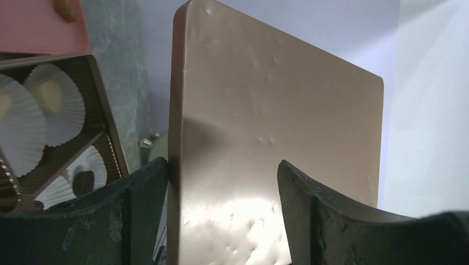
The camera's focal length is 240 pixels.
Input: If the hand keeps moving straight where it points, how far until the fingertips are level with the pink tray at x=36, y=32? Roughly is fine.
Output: around 18cm
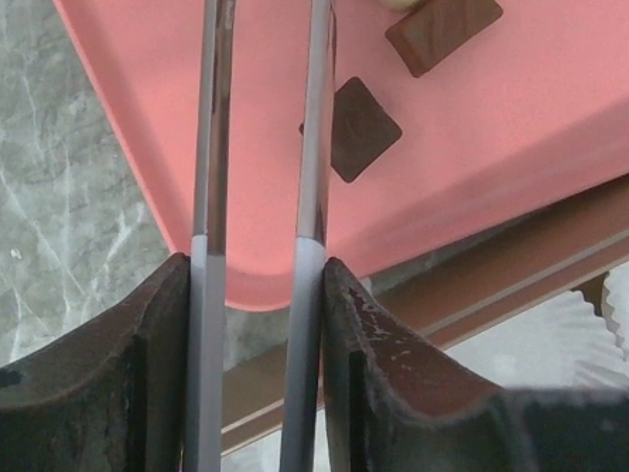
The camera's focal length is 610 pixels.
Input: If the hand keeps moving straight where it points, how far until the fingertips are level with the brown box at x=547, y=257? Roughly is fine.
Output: around 3cm
